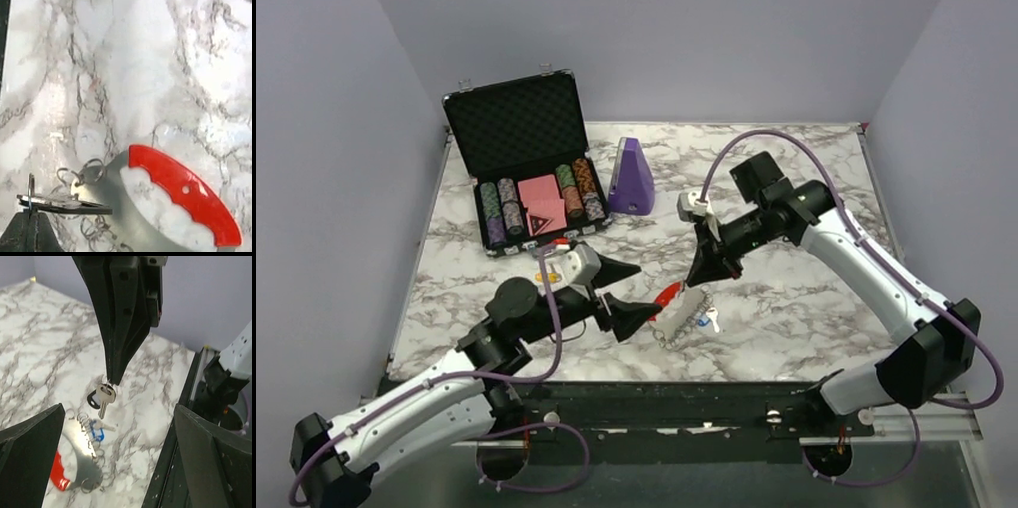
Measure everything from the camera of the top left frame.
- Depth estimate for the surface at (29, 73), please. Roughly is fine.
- 39 cm
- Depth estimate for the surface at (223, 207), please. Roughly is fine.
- 34 cm
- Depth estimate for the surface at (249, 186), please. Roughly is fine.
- 35 cm
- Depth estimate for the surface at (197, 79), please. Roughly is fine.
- 37 cm
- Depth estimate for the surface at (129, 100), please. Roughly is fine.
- 37 cm
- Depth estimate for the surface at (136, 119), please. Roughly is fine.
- 37 cm
